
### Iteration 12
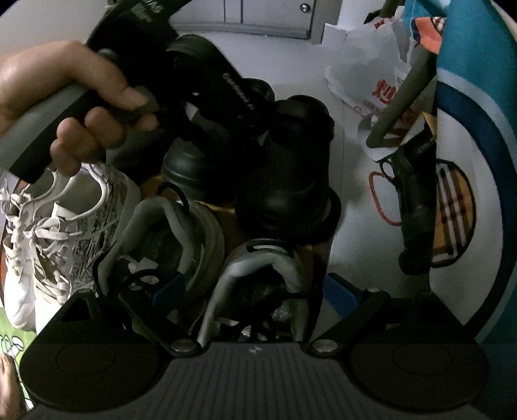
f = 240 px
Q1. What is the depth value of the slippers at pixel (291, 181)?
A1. The depth is 25.1cm.

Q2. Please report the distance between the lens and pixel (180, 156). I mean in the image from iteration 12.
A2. Maybe 26.5cm.


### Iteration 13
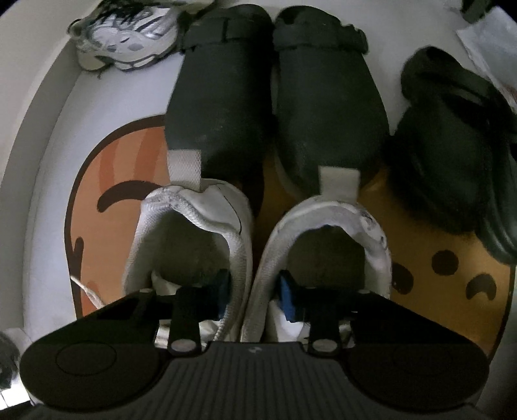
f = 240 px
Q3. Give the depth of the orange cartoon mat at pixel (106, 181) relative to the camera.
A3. Looks like 27.2cm.

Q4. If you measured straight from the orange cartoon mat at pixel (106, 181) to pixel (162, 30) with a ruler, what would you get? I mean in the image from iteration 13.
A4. Somewhere around 22.8cm.

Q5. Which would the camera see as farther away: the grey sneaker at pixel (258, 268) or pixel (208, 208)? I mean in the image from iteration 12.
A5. Pixel (208, 208).


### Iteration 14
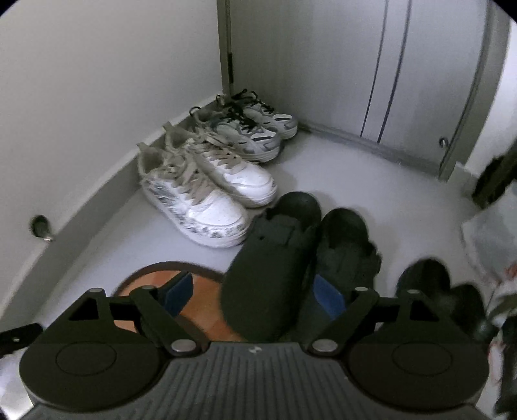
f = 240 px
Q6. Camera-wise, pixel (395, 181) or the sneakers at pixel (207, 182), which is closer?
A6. Going with the sneakers at pixel (207, 182).

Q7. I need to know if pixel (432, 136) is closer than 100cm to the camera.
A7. yes

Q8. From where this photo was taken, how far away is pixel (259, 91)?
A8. Somewhere near 65.3cm.

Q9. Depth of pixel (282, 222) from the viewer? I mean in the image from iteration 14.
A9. 34.5cm, roughly.

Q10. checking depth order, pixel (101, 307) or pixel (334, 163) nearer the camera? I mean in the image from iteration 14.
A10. Should be pixel (101, 307).

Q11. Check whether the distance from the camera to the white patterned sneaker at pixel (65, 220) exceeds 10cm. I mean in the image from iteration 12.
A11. yes

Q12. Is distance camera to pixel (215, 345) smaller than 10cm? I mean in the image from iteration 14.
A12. yes

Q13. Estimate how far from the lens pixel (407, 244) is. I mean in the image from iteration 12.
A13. The depth is 29.1cm.

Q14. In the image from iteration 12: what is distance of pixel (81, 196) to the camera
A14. Somewhere near 24.5cm.

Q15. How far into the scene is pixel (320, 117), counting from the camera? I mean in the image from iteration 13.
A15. About 16.9cm.

